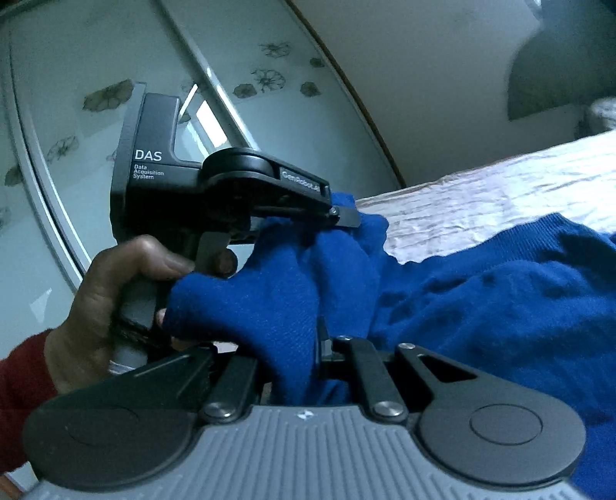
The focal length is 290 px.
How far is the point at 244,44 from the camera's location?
1041 millimetres

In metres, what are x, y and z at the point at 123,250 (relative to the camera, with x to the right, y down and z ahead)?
(-0.096, -0.003, 0.132)

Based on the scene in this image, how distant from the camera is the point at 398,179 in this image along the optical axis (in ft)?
5.20

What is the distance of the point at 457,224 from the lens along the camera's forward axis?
36.5 centimetres

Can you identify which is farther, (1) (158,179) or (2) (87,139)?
(2) (87,139)

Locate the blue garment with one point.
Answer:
[481,292]

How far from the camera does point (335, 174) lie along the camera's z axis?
4.219ft

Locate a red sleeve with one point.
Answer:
[19,392]

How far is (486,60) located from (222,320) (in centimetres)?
145.3

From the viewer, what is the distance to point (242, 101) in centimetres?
102.1

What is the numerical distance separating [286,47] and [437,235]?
4.439 feet

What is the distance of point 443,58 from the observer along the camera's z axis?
3.289 ft

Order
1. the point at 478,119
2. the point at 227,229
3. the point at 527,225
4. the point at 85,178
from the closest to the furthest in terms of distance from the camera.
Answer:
1. the point at 227,229
2. the point at 527,225
3. the point at 85,178
4. the point at 478,119

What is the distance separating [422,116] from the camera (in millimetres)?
1265

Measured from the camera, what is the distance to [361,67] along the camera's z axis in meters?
1.31

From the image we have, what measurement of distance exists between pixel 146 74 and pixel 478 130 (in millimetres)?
1458

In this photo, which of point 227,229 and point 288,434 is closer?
point 288,434

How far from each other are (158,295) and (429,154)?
1.54 metres

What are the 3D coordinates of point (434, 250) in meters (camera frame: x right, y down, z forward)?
(0.163, -0.007, 0.336)
